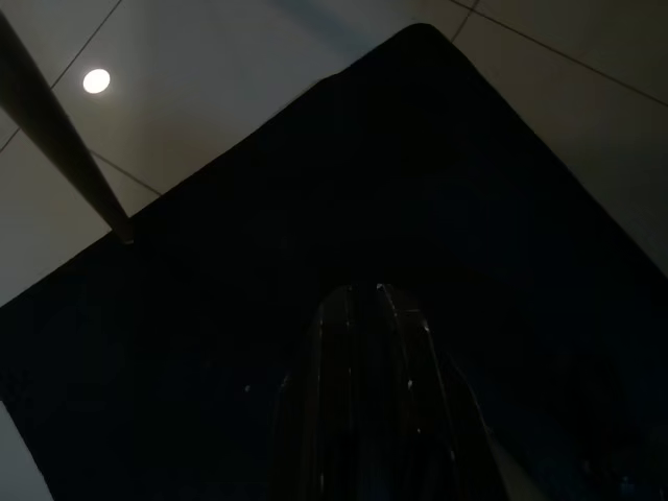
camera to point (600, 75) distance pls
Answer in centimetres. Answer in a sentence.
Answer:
Point (600, 75) sits 81.2 cm from the camera.
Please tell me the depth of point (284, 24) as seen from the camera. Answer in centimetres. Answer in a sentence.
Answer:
Point (284, 24) lies at roughly 81.7 cm from the camera.
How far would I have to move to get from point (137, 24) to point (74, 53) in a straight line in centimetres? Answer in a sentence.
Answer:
Between point (137, 24) and point (74, 53), the distance is 13.7 cm.
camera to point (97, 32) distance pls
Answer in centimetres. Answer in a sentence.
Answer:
In this image, the depth of point (97, 32) is roughly 82.6 cm.
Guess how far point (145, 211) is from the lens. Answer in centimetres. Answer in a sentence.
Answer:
Point (145, 211) has a depth from the camera of 72.2 cm.
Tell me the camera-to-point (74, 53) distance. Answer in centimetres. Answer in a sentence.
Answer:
Along the camera's viewing axis, point (74, 53) is 82.1 cm out.
